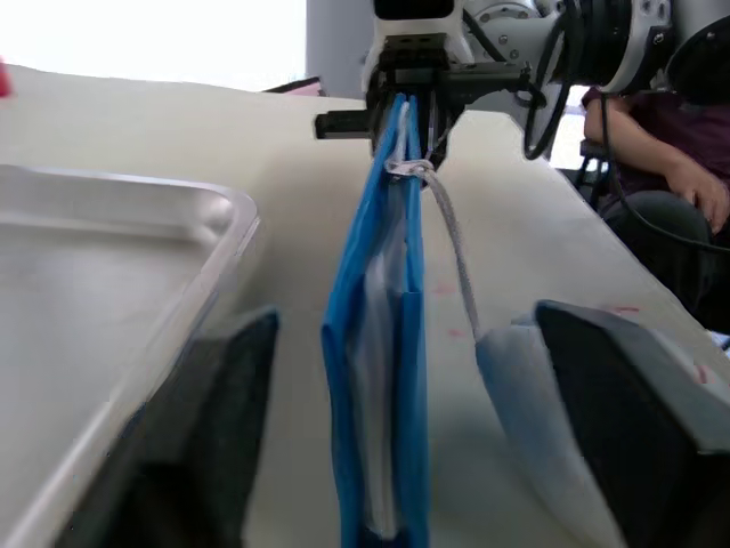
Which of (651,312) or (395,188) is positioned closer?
(395,188)

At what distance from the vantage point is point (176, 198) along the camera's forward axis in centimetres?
25.3

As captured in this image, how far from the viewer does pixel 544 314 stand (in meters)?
0.10

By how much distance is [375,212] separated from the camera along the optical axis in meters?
0.12

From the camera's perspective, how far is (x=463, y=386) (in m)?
0.17

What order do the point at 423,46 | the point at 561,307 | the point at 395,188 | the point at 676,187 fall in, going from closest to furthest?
the point at 561,307 → the point at 395,188 → the point at 423,46 → the point at 676,187

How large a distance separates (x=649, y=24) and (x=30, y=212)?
0.39 m

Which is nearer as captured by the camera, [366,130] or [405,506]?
[405,506]

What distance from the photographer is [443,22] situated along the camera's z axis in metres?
0.23

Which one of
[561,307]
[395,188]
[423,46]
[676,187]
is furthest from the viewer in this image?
[676,187]

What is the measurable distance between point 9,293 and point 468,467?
0.22m

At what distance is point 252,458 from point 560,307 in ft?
0.22

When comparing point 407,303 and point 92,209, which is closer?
point 407,303

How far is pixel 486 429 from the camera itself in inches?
6.08

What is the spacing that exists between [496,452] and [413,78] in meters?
0.18

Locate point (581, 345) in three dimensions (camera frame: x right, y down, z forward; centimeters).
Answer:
(3.9, 1.4, 8.2)

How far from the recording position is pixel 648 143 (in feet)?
3.00

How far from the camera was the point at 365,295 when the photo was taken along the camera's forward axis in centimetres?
9.7

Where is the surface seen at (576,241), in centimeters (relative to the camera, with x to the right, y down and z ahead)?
(13.6, -2.0, 28.9)

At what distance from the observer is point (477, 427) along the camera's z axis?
0.15 metres

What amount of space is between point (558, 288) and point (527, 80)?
109 mm

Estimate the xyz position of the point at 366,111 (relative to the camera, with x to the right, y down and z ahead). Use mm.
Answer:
(0, -90, 253)

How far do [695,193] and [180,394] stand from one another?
102.7 centimetres
